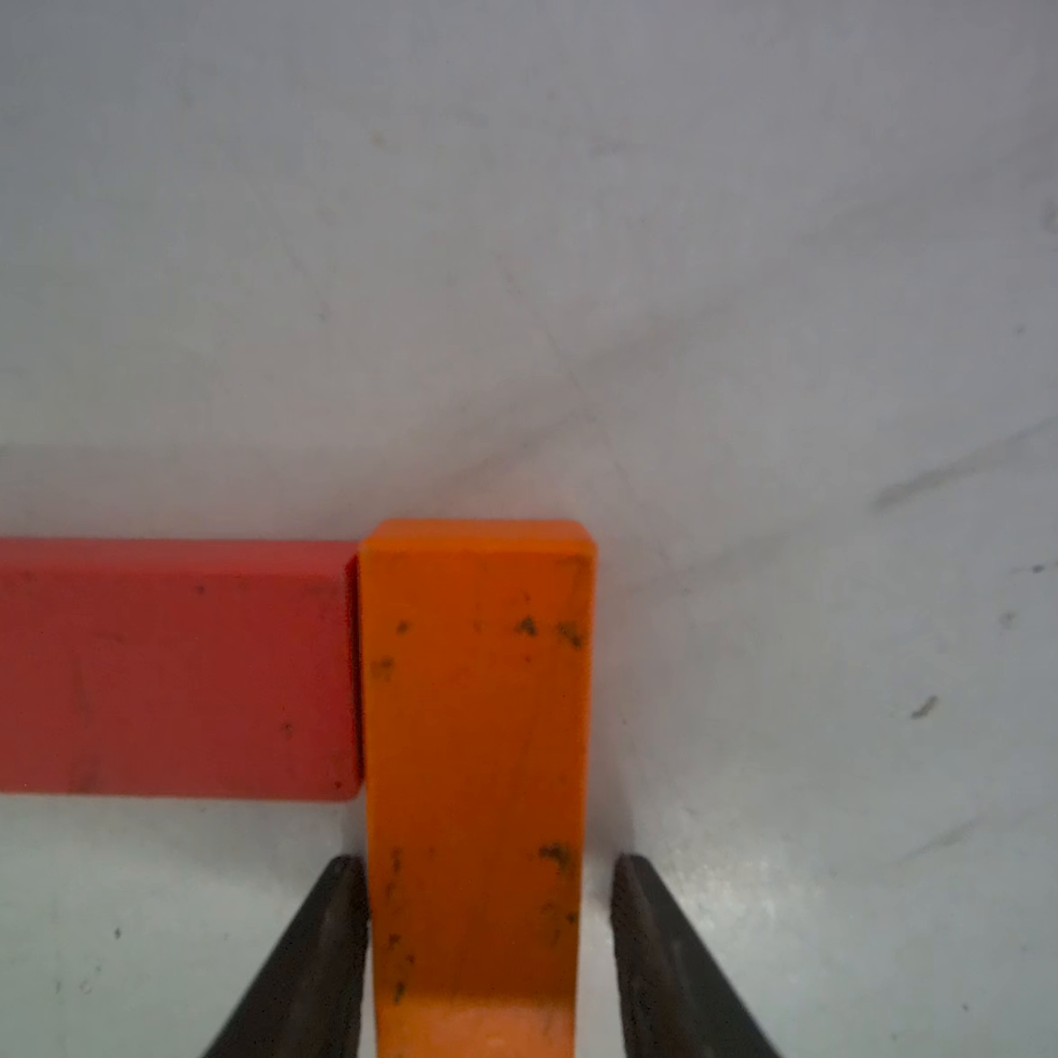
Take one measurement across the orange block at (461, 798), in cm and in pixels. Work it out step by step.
Actual size: about 2.7 cm
Edge pixels: (365, 798), (586, 798)
Size in the image = 586 - 365 = 221 px
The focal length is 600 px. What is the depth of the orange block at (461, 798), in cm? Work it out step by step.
Distance = focal length * actual size / size in the image = 600 * 2.7 / 221 = 7.3 cm
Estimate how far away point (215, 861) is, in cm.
9.3
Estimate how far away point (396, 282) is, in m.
0.074
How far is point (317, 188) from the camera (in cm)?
7.2
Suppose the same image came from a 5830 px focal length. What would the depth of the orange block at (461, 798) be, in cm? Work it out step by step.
Distance = focal length * actual size / size in the image = 5830 * 2.7 / 221 = 71.2 cm
